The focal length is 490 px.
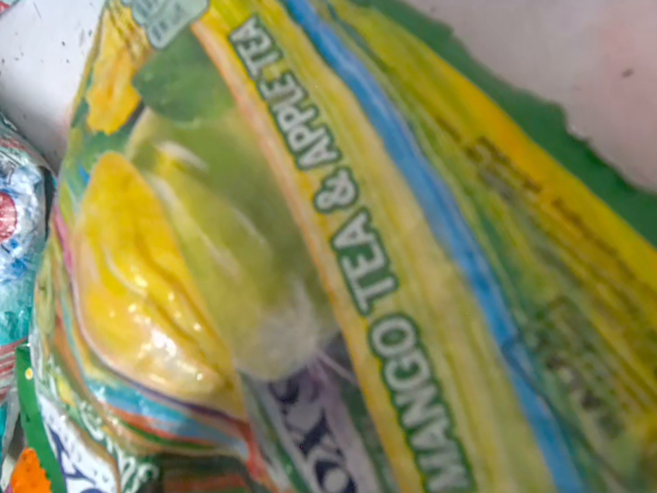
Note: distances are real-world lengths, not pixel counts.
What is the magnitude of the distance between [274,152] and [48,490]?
14.6cm

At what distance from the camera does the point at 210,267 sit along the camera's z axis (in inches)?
2.65

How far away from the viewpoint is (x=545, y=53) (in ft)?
0.243

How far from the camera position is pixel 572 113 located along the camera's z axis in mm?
74

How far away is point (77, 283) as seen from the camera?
84mm

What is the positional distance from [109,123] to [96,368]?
0.040 meters

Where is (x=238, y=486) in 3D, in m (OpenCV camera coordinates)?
(-0.018, 0.044, 0.097)

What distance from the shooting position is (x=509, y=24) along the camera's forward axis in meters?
0.076

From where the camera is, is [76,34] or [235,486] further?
[76,34]

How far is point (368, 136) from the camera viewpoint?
6.3 cm

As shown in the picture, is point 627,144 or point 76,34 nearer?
point 627,144

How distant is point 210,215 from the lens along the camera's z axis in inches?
2.66

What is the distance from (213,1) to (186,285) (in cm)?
4.2

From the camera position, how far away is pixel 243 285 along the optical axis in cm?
6.5

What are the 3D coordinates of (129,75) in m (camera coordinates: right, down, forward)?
(-0.034, -0.027, 0.080)

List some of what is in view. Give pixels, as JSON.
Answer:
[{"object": "green mango tea packet", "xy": [321, 261]}]

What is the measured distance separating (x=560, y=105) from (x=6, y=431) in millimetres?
202

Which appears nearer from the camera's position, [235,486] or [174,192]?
[174,192]
